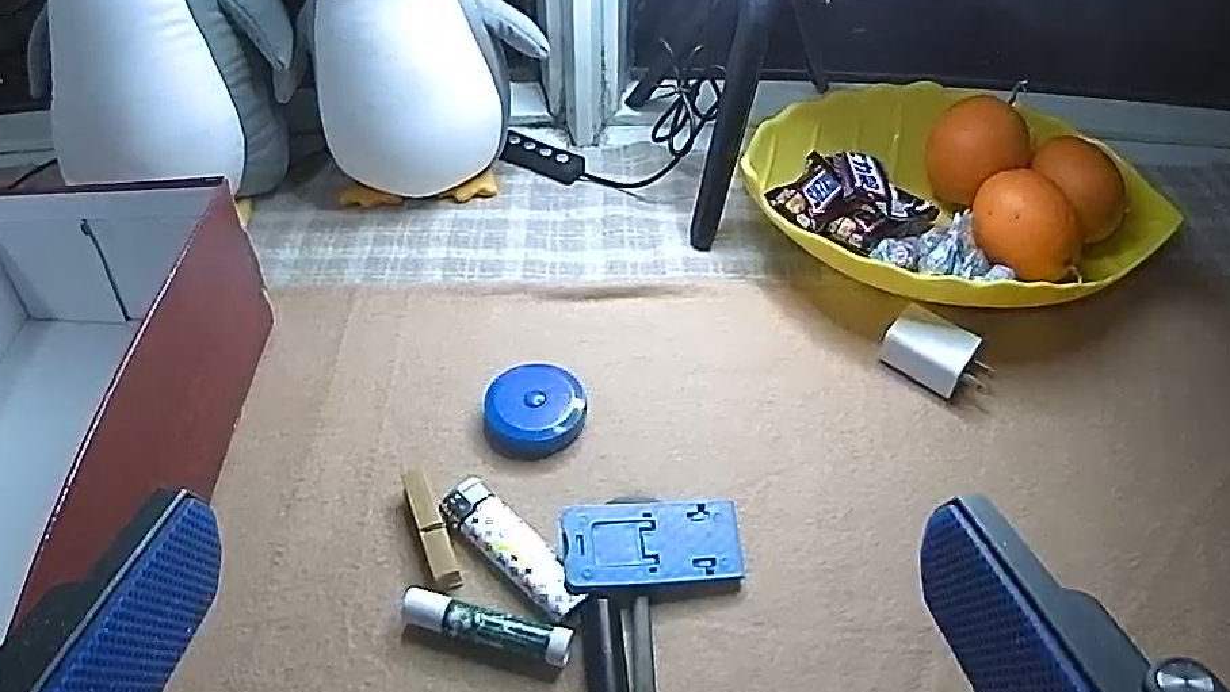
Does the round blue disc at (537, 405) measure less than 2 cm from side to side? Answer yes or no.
No
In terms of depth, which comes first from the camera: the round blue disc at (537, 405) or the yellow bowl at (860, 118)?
Between the round blue disc at (537, 405) and the yellow bowl at (860, 118), the one closer to the camera is the round blue disc.
